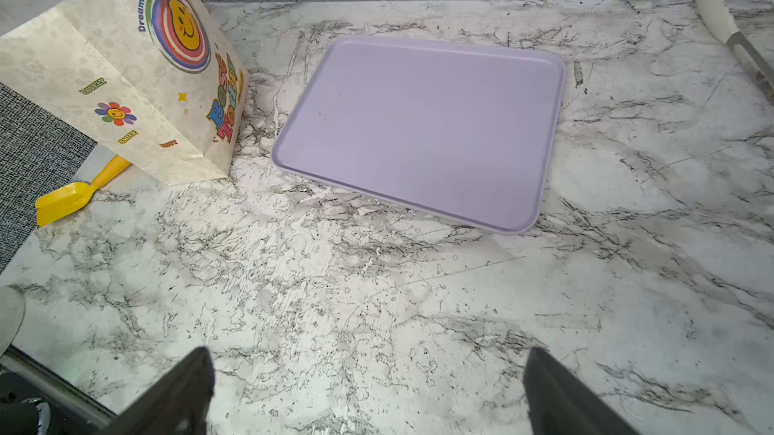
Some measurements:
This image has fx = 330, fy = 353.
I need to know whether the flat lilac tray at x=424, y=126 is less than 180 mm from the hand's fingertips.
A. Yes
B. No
B. No
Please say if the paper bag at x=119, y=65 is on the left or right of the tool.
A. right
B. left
B. left
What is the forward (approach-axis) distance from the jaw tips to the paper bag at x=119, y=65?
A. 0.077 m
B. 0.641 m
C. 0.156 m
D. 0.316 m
D. 0.316 m
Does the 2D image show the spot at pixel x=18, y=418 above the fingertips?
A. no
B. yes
A. no
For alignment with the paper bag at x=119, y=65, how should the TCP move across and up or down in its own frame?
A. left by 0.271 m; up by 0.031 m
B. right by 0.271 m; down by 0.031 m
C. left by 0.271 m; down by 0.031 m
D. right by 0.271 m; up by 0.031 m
A. left by 0.271 m; up by 0.031 m
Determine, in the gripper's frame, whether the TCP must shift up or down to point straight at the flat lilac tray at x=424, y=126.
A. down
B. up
A. down
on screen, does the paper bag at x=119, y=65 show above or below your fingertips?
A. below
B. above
B. above
